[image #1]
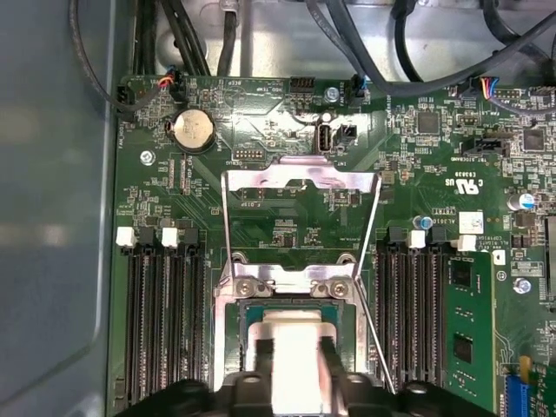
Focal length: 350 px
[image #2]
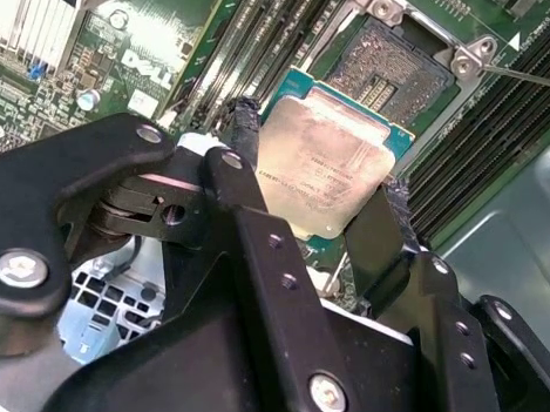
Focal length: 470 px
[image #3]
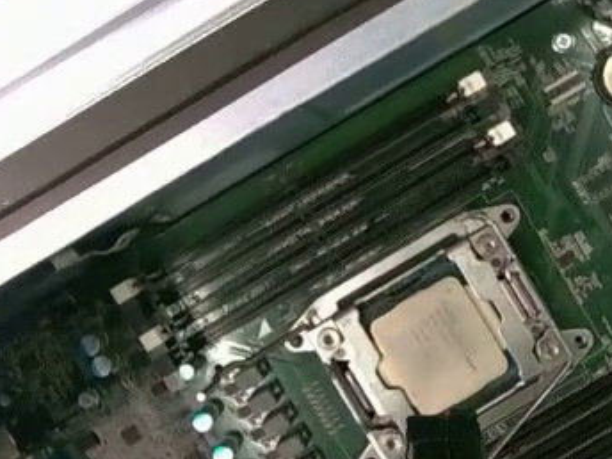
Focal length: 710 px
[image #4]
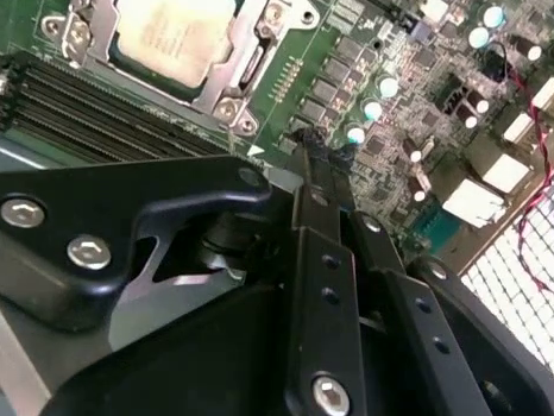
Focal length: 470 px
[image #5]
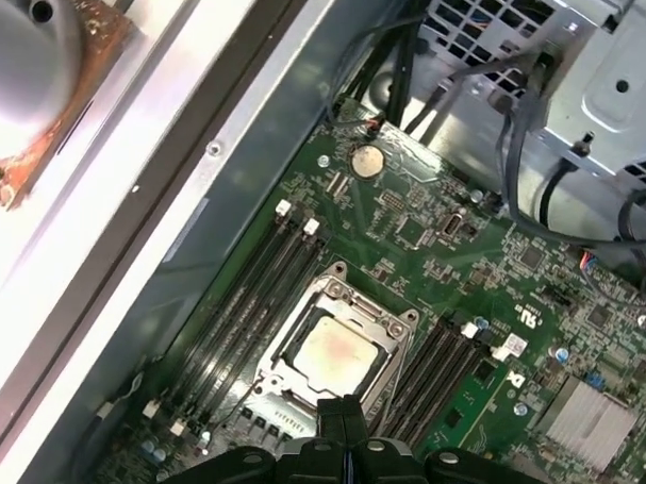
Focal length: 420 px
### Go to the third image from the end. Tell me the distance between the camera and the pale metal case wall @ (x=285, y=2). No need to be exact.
12 centimeters

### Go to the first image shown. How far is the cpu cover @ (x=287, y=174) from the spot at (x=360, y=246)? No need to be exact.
5 centimeters

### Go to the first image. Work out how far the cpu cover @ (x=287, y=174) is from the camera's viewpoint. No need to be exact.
17 centimeters

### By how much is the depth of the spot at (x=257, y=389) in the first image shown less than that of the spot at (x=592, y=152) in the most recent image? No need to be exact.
9 centimeters

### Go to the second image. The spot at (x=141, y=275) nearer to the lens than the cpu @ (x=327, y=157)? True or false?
false

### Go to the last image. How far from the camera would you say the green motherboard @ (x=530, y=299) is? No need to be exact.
27 centimeters

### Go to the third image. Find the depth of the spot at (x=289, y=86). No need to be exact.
12 centimeters

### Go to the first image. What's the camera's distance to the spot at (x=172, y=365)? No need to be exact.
17 centimeters

